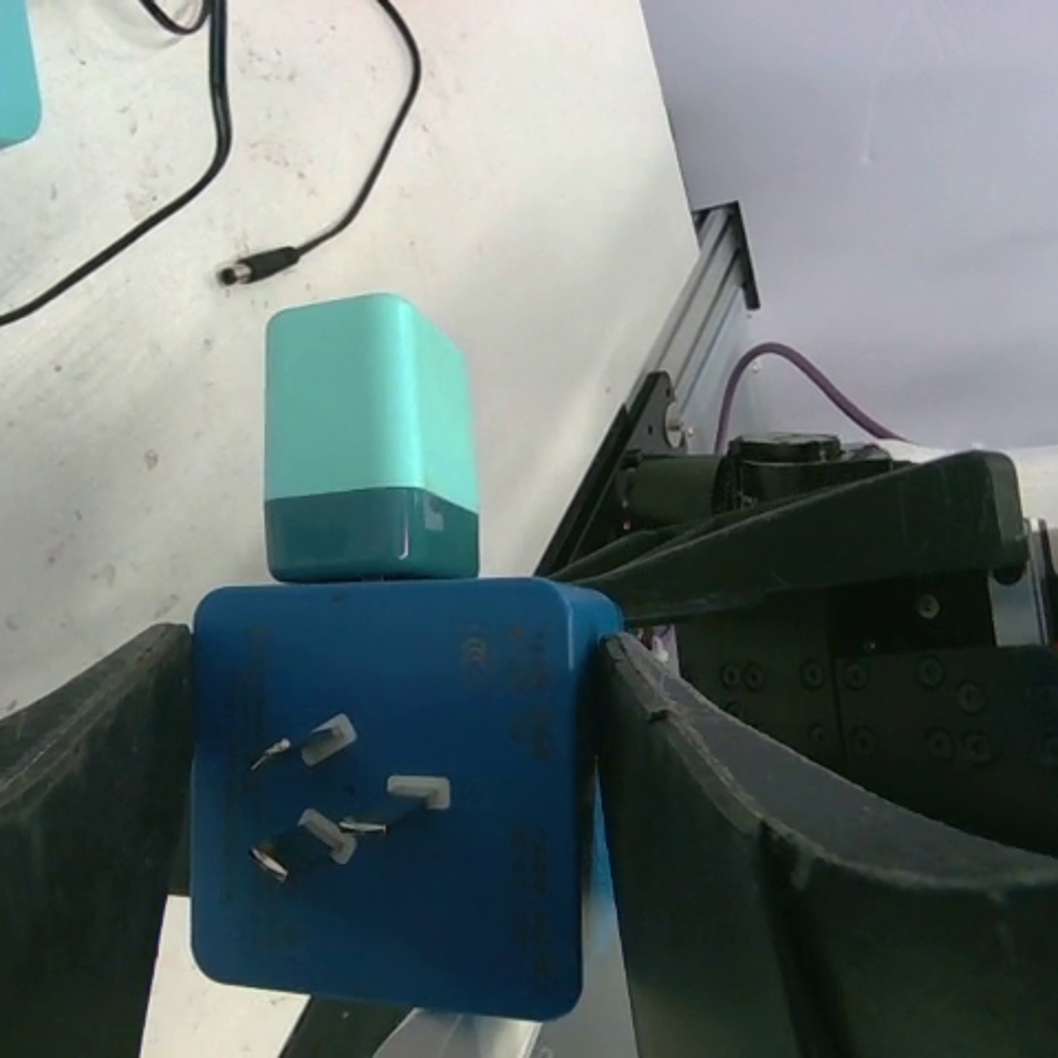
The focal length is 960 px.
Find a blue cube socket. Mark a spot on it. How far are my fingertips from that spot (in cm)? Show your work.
Where the fingertips would meet: pixel (396, 649), depth ≈ 14.9 cm
Blue cube socket: pixel (391, 754), depth ≈ 13.4 cm
Ahead = object depth - fingertip depth = 13.4 - 14.9 = -1.5 cm
Right of the fingertips ≈ 0.0 cm
Down from the fingertips ≈ 1.3 cm
Total distance = sqrt(ahead^2 + right^2 + down^2) = sqrt((-1.5)^2 + 0.0^2 + 1.3^2) = 2.0 cm
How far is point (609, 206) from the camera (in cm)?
55.6
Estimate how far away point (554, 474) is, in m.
0.50
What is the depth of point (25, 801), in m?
0.09
